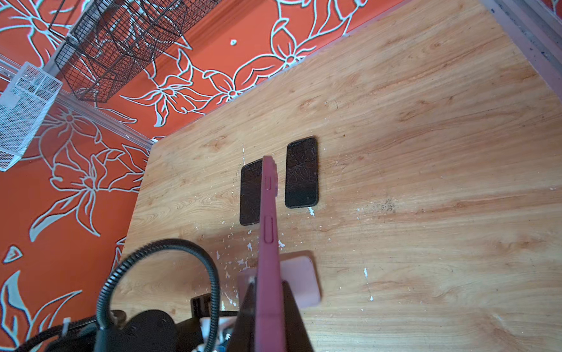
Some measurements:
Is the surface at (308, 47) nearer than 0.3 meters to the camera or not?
Nope.
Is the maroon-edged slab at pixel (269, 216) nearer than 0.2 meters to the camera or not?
Yep.
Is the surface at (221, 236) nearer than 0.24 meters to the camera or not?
Nope.
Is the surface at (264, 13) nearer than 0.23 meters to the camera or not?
Nope.
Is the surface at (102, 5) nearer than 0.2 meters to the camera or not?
Nope.
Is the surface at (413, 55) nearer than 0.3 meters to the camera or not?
Nope.
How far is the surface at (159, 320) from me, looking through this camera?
0.230 meters.
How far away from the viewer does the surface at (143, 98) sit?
0.760 meters.
